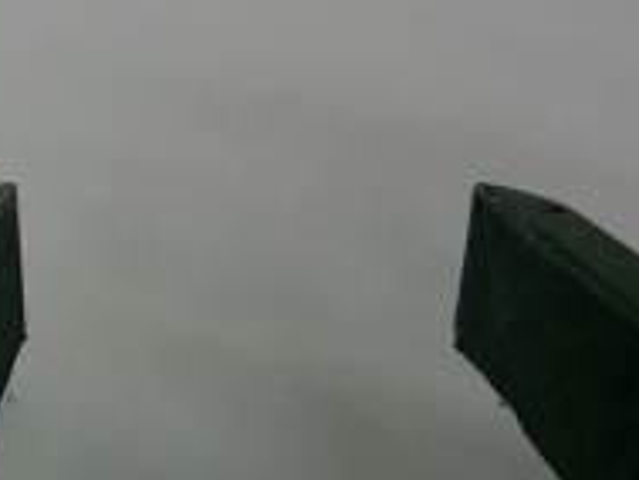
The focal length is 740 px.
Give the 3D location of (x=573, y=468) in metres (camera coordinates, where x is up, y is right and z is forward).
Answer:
(-0.024, 0.026, 0.086)

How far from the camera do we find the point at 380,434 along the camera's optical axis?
13.0cm

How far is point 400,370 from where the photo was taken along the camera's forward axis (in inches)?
5.36

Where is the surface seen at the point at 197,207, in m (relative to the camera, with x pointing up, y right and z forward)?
(0.007, -0.025, 0.149)

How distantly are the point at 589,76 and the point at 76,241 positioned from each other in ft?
0.403

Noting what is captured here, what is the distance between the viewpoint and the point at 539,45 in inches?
7.29

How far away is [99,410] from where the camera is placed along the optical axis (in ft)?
0.408

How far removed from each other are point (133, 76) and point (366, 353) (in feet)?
0.272

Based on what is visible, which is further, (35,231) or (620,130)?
(620,130)

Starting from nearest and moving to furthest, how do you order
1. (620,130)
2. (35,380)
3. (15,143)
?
1. (35,380)
2. (15,143)
3. (620,130)

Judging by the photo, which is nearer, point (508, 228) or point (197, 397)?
point (508, 228)

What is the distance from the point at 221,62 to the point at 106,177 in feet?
0.138

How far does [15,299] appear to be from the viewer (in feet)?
0.293

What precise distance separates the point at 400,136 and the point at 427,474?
71mm

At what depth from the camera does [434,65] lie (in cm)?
17.8

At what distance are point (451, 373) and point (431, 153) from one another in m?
0.049

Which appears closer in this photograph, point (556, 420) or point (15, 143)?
point (556, 420)

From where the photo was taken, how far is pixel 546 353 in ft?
0.289

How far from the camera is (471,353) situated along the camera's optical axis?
4.24 inches

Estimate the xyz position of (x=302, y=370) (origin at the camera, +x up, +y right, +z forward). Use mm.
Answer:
(-23, -4, 134)

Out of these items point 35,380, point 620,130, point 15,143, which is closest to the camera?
point 35,380

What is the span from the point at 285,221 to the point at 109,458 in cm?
5.7

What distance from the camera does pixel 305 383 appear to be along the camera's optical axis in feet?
0.434
